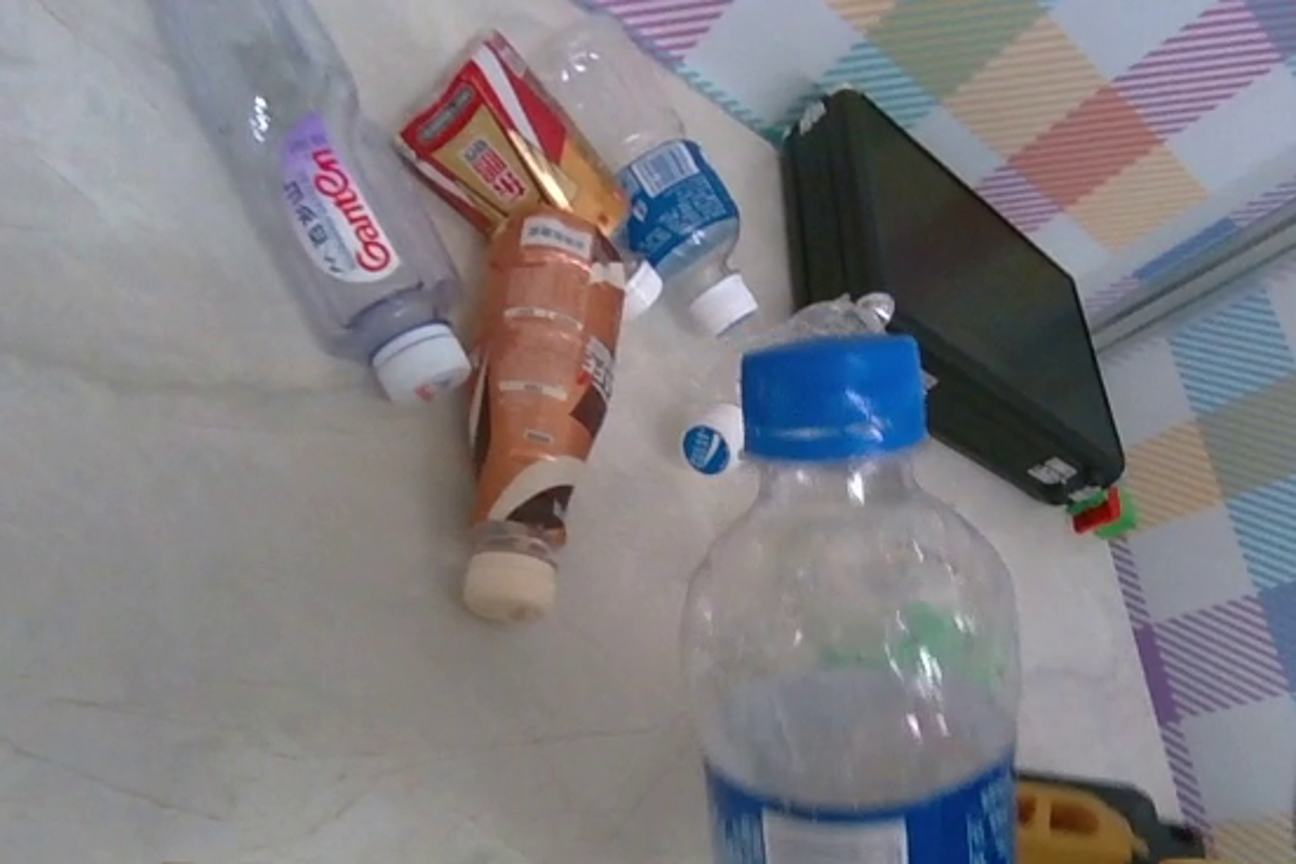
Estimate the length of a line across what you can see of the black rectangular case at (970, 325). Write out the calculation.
Physical span ≈ 33.7 cm
Edge pixels: (782, 149), (1123, 469)
Apparent span = √((1123 - 782)² + (469 - 149)²) = 468 px
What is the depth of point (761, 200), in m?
0.610
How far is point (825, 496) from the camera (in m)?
0.155
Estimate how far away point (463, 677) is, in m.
0.337
